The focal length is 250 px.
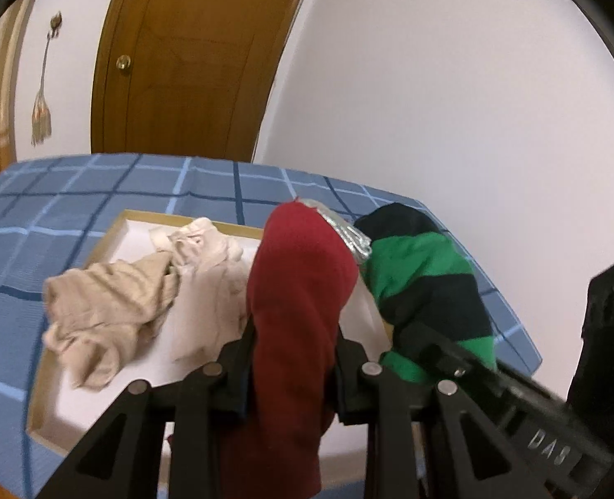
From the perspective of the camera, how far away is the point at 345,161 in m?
0.915

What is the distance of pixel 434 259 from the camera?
5.20 inches

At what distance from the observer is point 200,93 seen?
925mm

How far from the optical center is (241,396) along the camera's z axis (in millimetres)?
69

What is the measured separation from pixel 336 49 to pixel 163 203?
98.7 centimetres

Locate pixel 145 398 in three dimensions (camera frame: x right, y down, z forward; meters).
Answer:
(-0.050, 0.047, 0.057)

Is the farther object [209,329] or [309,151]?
[309,151]

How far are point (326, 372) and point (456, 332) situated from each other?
7.6 cm

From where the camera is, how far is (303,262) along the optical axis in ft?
0.354

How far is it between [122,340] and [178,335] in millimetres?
66

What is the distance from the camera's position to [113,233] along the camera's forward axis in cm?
20.4

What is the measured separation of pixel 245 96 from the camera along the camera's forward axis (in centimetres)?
106.4

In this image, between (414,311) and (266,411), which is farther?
(414,311)

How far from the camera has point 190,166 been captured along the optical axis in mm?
420

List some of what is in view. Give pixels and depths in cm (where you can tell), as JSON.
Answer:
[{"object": "white floor", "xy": [136, 242], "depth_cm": 23.0}, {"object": "shiny silver waistband", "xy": [347, 233], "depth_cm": 14.1}, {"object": "blue checked cloth", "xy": [73, 207]}, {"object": "ribbed beige undergarment", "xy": [102, 306], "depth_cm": 10.9}]

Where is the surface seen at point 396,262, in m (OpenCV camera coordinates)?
(0.052, 0.008, 0.140)

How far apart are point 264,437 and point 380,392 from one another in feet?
0.134

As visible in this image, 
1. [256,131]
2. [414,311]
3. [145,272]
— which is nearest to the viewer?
[414,311]
